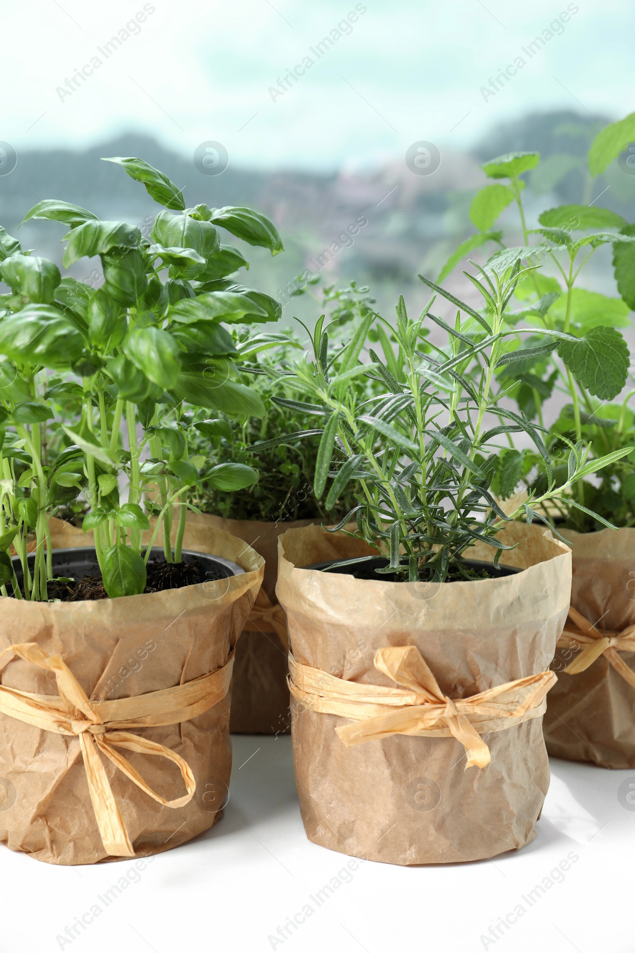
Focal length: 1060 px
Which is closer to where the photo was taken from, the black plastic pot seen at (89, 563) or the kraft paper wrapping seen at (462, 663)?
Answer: The kraft paper wrapping.
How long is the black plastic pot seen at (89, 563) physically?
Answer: 12 centimetres.
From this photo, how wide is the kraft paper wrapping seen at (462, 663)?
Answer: 14 centimetres.
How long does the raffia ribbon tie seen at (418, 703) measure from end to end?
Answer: 11 centimetres.
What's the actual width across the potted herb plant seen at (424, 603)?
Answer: 12 centimetres.
